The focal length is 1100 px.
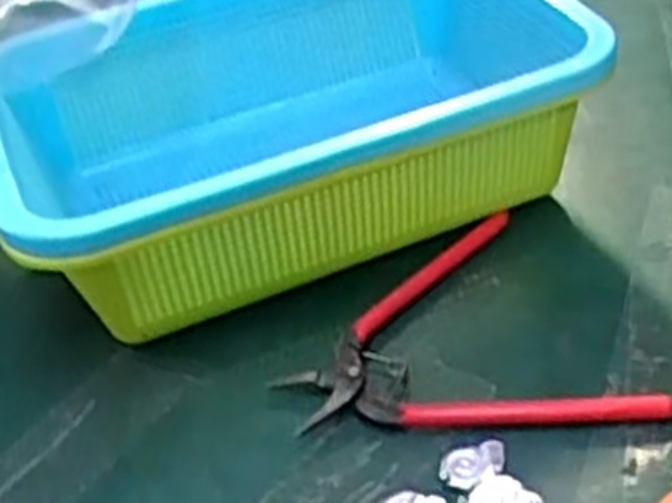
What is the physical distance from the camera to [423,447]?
403 millimetres

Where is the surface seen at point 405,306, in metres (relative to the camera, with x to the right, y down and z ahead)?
(0.029, 0.023, 0.459)

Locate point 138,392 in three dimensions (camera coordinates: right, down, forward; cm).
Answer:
(-8.0, 5.7, 45.4)

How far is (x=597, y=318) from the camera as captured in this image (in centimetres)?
44.3

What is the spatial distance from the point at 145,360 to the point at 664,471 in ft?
0.71

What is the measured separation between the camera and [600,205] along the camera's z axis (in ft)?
1.65

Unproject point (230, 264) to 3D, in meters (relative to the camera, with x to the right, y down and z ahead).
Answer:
(-0.043, 0.005, 0.449)

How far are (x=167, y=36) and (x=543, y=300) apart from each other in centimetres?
23.4

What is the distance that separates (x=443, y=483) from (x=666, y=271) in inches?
5.84

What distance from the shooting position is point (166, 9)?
550mm

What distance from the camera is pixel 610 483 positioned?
37.5 cm

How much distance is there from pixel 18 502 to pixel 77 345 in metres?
0.08

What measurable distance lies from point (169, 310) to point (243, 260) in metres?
0.04

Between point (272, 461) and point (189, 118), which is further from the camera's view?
point (189, 118)

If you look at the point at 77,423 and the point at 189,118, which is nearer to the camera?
the point at 77,423

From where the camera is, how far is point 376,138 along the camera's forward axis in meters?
0.42

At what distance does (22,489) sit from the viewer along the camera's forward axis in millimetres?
425

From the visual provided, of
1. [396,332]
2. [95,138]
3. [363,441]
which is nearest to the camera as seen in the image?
[363,441]

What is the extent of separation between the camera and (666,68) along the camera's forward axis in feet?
1.96

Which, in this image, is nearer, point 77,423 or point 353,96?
point 77,423

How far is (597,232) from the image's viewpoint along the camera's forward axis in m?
0.49

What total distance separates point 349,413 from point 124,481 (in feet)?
0.29

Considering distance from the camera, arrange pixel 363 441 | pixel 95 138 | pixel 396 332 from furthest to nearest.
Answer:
pixel 95 138
pixel 396 332
pixel 363 441
